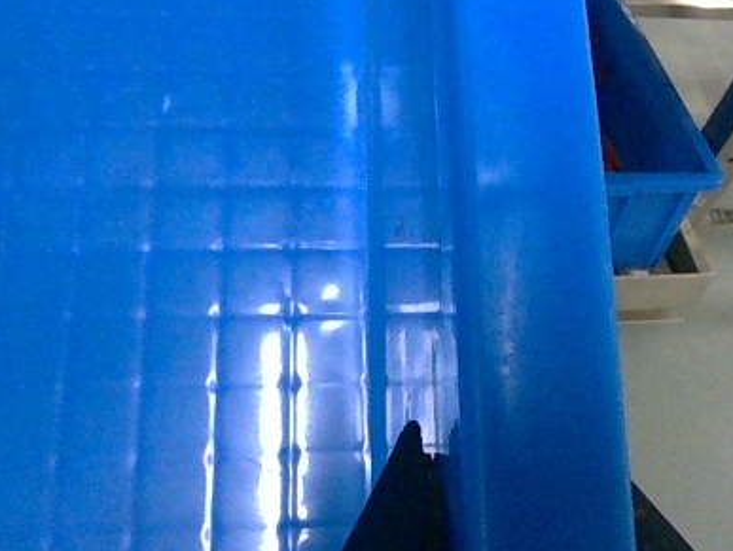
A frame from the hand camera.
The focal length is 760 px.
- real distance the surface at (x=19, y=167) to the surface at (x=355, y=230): 11 centimeters
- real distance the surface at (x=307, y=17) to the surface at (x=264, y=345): 11 centimeters
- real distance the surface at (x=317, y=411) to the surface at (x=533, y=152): 17 centimeters
